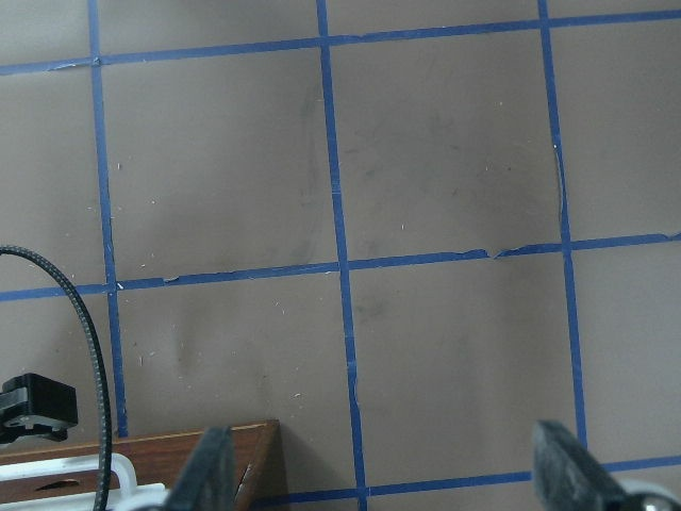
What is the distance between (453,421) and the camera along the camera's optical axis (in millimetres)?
522

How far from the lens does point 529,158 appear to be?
52.5 centimetres

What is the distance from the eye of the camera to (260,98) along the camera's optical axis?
52.1 centimetres

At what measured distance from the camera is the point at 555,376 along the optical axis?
0.524 meters

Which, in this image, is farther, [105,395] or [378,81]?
[378,81]

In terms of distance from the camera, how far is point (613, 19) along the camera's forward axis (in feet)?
1.729

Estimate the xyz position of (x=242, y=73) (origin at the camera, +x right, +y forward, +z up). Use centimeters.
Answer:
(-10.5, 52.1, 19.3)

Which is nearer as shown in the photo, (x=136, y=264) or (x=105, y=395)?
(x=105, y=395)

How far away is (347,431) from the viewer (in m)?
0.520

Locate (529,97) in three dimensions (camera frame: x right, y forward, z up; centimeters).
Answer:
(20.0, 52.5, 17.0)

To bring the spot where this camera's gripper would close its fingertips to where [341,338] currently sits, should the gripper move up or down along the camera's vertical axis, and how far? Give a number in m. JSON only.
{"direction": "down", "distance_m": 0.027}

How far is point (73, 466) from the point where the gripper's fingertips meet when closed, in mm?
342

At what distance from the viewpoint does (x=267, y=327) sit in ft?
1.705

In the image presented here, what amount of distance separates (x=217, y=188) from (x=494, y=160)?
29.4 cm

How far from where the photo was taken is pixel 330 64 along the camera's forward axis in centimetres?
52.2

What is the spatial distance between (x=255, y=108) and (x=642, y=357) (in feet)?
1.602

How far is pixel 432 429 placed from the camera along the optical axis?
52.1 centimetres

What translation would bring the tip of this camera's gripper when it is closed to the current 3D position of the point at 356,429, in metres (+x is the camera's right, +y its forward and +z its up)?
(0.004, 0.359, -0.123)

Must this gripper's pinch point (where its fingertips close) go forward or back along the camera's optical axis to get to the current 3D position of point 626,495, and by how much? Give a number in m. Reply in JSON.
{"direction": "back", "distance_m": 0.052}

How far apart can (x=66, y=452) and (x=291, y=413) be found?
0.234 metres

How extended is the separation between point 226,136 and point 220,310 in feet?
0.599

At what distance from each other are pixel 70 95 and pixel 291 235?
0.275 metres

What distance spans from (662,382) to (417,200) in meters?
0.326

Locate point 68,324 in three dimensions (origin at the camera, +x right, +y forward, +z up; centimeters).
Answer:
(-28.6, 51.6, -7.0)
